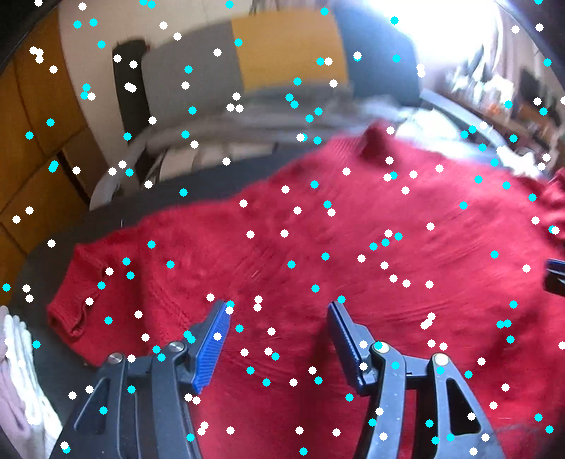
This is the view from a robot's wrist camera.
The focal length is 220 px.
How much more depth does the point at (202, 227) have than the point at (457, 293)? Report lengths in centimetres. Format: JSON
{"result_cm": 6.1}
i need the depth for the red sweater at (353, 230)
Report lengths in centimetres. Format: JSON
{"result_cm": 16.4}
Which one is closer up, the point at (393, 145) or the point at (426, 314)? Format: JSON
{"result": "point at (426, 314)"}
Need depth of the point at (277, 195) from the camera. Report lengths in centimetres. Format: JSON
{"result_cm": 20.2}
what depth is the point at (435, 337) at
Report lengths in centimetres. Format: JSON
{"result_cm": 10.2}
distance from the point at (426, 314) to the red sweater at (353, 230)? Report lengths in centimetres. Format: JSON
{"result_cm": 8.5}
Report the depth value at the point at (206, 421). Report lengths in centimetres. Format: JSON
{"result_cm": 9.4}
